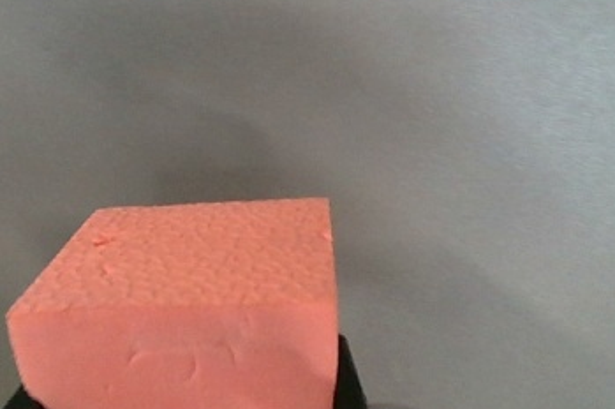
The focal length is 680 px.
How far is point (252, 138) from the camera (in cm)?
24.2
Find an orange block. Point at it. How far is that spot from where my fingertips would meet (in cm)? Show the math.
Where the fingertips would meet: at (199, 365), depth ≈ 16.4 cm
Orange block: at (175, 335), depth ≈ 12.0 cm
Ahead = object depth − fingertip depth = 12.0 − 16.4 = -4.4 cm
Right of the fingertips ≈ -0.1 cm
Down from the fingertips ≈ -2.1 cm
Distance = √(ahead² + right² + down²) = √((-4.4)² + (-0.1)² + (-2.1)²) = 4.9 cm
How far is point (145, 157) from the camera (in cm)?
25.2
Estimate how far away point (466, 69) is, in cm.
22.4
